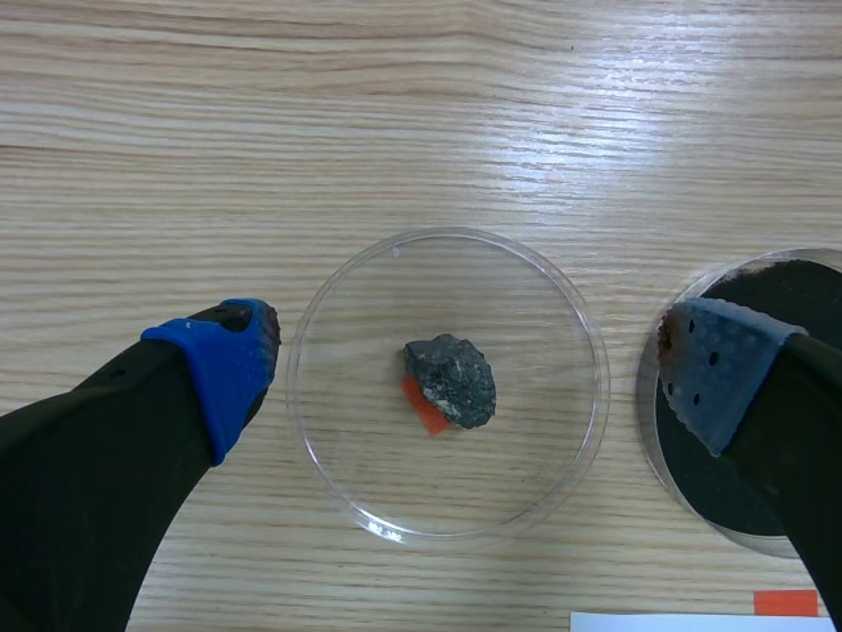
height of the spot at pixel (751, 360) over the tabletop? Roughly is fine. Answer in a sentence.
Measured up from the tabletop, the spot at pixel (751, 360) is at 75 mm.
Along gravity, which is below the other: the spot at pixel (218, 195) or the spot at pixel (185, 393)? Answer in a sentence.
Of the spot at pixel (218, 195) and the spot at pixel (185, 393), the spot at pixel (218, 195) is lower.
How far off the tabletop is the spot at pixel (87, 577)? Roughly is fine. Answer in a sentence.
Relative to the tabletop, the height of the spot at pixel (87, 577) is 90 mm.
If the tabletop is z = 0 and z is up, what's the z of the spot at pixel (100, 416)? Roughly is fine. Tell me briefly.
The spot at pixel (100, 416) is 89 mm above the tabletop.
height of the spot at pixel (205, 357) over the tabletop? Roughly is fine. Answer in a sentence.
Measured up from the tabletop, the spot at pixel (205, 357) is at 67 mm.
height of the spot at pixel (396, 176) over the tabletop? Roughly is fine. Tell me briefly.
The spot at pixel (396, 176) is 0 mm above the tabletop.
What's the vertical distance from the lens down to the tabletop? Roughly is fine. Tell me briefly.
The lens's height over the tabletop is 157 mm.
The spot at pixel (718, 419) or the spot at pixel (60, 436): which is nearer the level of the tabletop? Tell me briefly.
The one that's lower is the spot at pixel (718, 419).
